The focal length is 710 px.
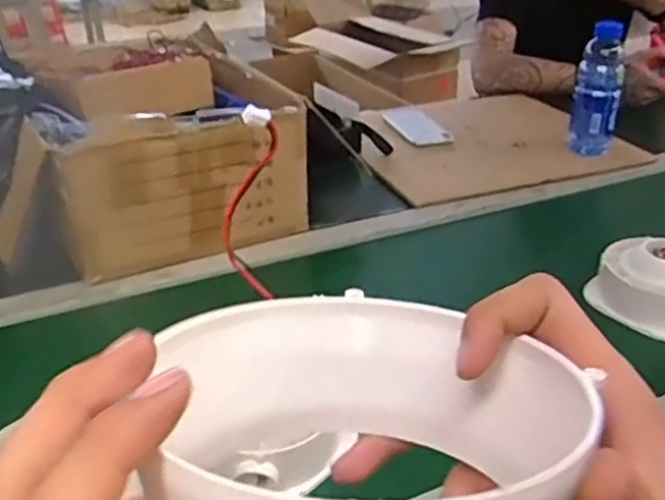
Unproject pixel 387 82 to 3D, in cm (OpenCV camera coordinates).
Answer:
(20.5, -61.5, 259.8)

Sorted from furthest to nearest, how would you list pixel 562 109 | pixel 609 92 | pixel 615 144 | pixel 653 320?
pixel 562 109
pixel 615 144
pixel 609 92
pixel 653 320

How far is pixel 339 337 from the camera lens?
255mm

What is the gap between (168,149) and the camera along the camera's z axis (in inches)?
31.14

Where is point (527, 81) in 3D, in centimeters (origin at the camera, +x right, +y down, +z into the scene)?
(38.7, -33.3, 138.9)

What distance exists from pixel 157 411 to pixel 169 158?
2.199 feet

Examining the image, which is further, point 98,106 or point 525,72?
point 525,72

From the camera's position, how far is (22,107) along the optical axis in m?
0.824

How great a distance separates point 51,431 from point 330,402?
0.363ft

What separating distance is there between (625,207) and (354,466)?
1.385 metres

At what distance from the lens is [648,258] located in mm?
771

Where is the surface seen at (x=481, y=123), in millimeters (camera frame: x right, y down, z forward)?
(287, -243, 1353)

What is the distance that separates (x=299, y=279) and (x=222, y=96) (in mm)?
282

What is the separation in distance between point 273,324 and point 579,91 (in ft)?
3.275

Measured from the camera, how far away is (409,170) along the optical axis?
1.243 metres

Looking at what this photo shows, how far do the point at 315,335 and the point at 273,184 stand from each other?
2.095 ft

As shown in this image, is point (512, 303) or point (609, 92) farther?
point (609, 92)

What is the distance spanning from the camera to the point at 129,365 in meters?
0.181

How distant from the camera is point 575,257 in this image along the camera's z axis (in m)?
1.623

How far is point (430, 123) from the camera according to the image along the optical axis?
1222mm

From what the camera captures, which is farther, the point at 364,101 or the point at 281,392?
the point at 364,101

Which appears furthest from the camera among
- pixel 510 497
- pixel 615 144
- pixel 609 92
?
pixel 615 144

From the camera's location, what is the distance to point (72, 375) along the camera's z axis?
0.174 meters
